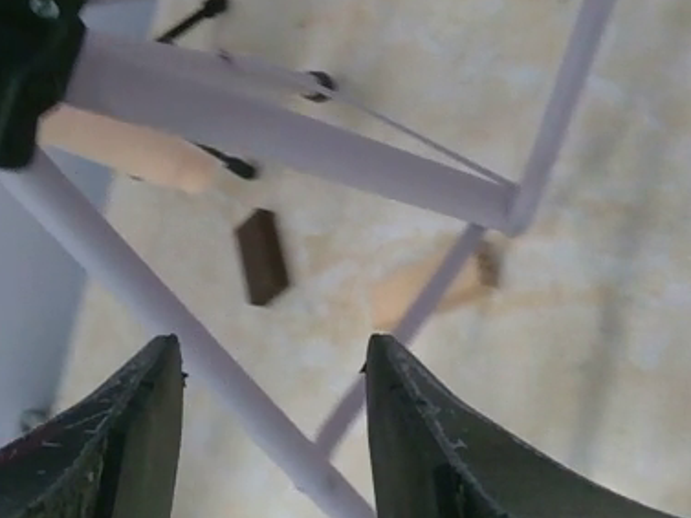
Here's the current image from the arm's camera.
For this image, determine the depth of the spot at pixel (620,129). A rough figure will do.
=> 0.36 m, roughly.
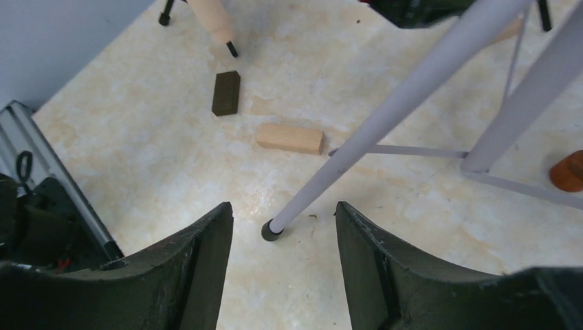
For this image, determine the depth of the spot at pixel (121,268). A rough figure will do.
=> 0.07 m, roughly.
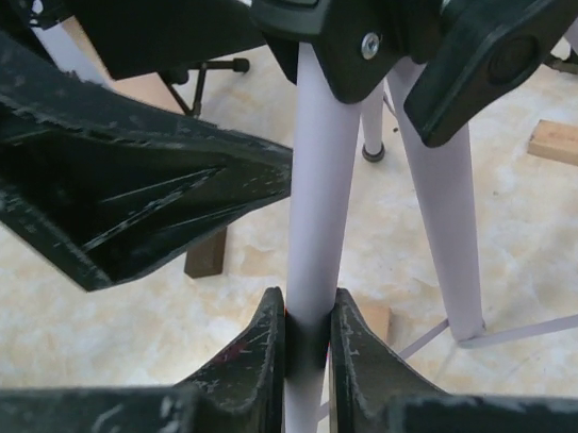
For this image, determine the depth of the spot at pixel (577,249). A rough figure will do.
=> 0.30 m, roughly.
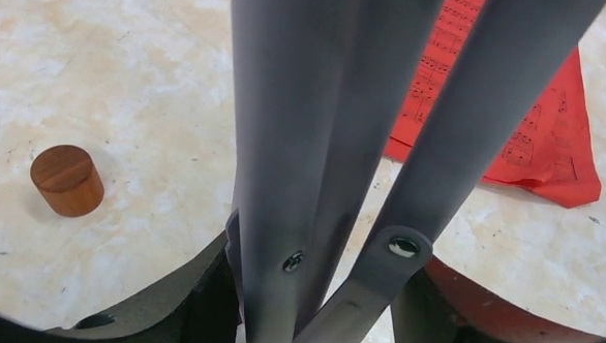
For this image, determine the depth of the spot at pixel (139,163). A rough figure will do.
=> 0.27 m, roughly.
